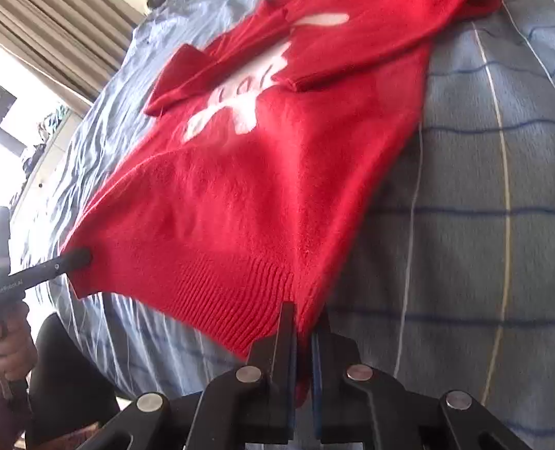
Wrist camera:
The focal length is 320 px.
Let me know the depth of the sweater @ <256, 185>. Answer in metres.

0.209 m.

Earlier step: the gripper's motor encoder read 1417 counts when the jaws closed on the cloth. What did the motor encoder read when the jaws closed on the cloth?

The motor encoder read 1417 counts.

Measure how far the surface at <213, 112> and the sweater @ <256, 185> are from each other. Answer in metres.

0.142 m.

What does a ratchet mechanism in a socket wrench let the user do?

It lets the user turn a fastener in one direction and swing the handle back without removing the wrench.

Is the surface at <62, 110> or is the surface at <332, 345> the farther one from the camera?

The surface at <62, 110>.

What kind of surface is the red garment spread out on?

It is lying on a bed-like surface covered with a grayish-blue cloth.

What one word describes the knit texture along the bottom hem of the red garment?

Ribbed

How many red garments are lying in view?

Just one

